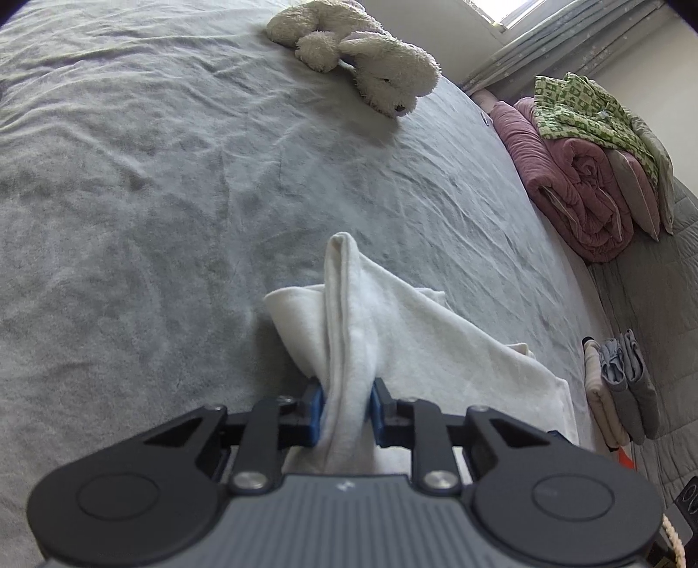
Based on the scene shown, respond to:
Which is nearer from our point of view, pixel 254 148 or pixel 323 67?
pixel 254 148

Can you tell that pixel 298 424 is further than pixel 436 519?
Yes

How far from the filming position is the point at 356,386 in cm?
13.4

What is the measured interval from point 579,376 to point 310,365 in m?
0.536

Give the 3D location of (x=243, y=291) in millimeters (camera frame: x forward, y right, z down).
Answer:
(167, -54, -9)

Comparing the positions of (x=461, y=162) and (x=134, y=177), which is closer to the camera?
(x=134, y=177)

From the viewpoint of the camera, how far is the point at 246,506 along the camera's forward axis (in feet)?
0.171

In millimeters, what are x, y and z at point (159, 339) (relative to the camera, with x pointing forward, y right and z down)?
(130, -84, 14)

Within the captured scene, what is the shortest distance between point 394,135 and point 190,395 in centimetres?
40.1

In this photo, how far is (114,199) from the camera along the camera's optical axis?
0.139 meters

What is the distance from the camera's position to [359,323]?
0.152 metres

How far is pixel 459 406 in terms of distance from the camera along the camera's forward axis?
0.199 metres

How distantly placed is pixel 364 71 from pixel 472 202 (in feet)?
0.823

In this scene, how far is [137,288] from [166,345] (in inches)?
1.25

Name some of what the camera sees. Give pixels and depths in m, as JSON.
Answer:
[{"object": "white folded garment", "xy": [418, 331], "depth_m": 0.209}, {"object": "grey bed", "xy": [130, 218], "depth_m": 0.142}, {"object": "green patterned cloth", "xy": [586, 116], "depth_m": 0.711}]

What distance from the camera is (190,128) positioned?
19.2 centimetres

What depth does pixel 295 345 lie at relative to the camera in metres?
0.148

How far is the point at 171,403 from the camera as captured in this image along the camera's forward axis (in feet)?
0.401
